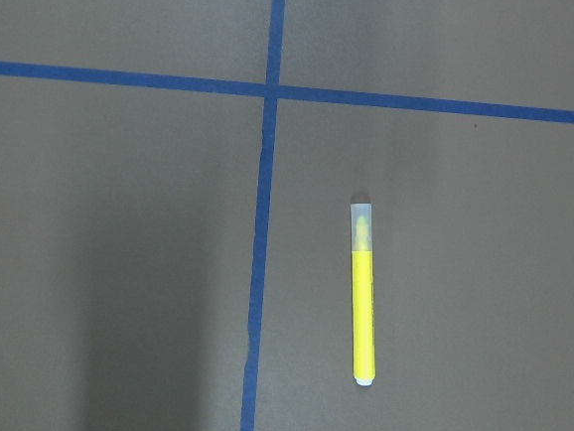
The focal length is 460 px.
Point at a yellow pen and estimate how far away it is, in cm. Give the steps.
Location: (361, 211)
Endpoints: (360, 203), (364, 385)
Size in the image = √((364 - 360)² + (385 - 203)²) = 182 px
Actual size ≈ 13.7 cm
Distance from the camera = focal length × actual size / size in the image = 460 × 13.7 / 182 = 34.6 cm
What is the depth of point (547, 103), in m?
0.366
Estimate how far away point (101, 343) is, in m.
0.337
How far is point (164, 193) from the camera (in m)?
0.343
